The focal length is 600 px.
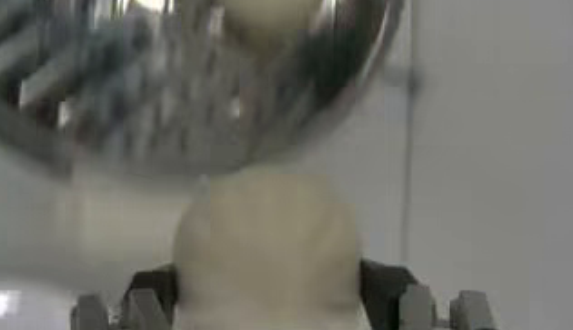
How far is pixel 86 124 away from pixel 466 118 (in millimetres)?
383

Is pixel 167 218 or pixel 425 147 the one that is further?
pixel 425 147

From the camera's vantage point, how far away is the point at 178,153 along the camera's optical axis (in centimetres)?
36.9

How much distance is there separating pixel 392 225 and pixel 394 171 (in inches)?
2.17

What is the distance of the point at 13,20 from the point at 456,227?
42.9cm

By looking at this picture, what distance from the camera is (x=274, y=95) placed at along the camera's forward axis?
0.397 metres

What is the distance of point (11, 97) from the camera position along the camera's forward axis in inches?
12.76

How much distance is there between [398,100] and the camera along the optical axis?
2.069 feet

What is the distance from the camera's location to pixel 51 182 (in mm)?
471

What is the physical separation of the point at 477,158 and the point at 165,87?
32.6 centimetres

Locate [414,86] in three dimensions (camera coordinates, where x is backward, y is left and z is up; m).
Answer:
(-0.640, -0.133, 0.084)

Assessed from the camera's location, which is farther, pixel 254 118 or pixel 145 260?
pixel 145 260

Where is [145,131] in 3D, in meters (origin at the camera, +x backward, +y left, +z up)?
(-0.360, 0.087, 0.021)

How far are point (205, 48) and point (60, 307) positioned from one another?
226 millimetres

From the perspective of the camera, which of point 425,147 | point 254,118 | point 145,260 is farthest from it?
point 425,147

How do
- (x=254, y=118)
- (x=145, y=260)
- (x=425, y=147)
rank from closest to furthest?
(x=254, y=118) < (x=145, y=260) < (x=425, y=147)

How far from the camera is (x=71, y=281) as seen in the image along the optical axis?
47.0 cm

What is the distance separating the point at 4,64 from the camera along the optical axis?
323mm

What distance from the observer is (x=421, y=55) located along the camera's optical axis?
64.7 centimetres

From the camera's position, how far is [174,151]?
368 millimetres

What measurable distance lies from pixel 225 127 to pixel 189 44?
58mm

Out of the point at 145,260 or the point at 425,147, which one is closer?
the point at 145,260

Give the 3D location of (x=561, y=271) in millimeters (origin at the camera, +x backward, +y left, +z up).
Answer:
(-478, -210, -81)
